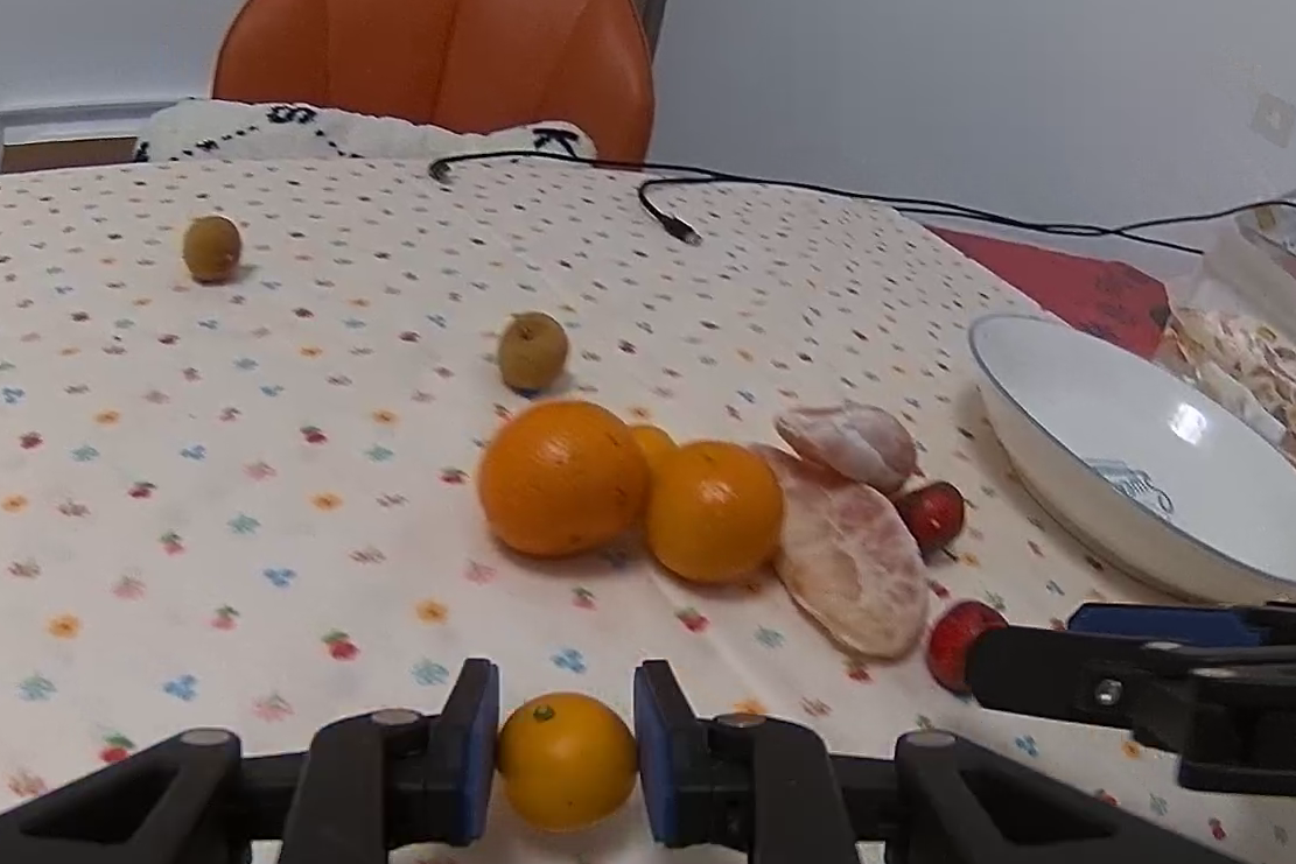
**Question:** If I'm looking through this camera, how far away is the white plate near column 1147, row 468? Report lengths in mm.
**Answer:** 360 mm.

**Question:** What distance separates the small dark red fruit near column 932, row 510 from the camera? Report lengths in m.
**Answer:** 0.256 m.

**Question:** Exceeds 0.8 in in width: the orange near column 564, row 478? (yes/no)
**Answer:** Yes.

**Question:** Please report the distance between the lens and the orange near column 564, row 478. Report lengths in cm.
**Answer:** 21.5 cm.

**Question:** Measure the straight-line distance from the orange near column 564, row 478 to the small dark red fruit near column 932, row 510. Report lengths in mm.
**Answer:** 122 mm.

